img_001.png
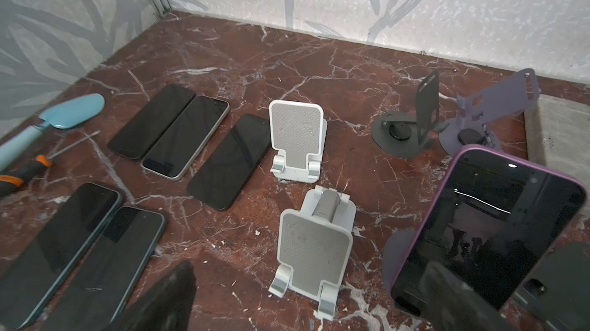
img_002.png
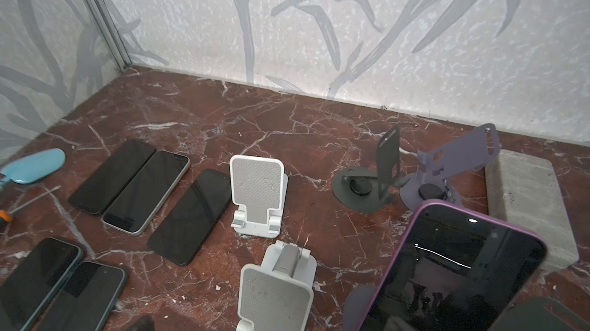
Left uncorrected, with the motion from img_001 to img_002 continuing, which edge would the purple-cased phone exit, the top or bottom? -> bottom
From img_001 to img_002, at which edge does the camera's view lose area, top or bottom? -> bottom
